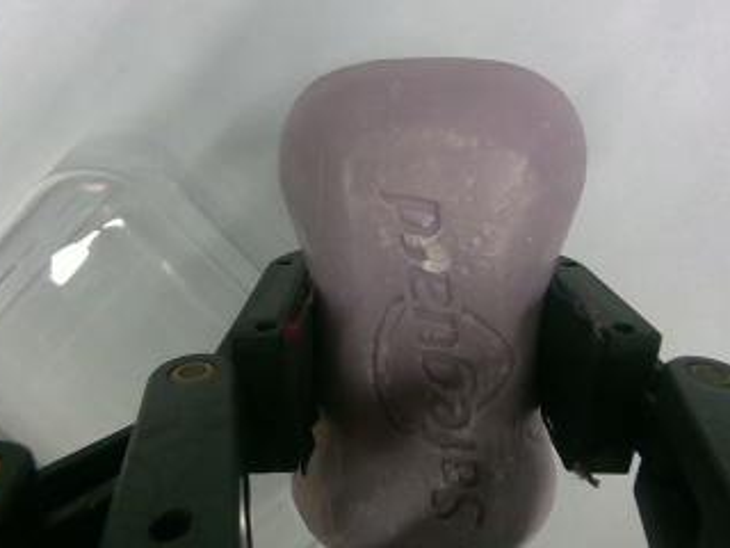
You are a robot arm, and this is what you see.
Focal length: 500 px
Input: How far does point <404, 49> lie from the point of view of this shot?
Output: 12.9 centimetres.
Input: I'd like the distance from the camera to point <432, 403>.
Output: 7.3 centimetres.
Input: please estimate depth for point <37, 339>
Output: 14.7 centimetres.
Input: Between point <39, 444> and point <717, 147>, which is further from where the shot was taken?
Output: Point <39, 444>.
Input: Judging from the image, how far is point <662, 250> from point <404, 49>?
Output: 8.9 centimetres.
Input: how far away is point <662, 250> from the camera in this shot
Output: 13.5 centimetres.
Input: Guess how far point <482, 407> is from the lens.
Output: 7.3 centimetres.
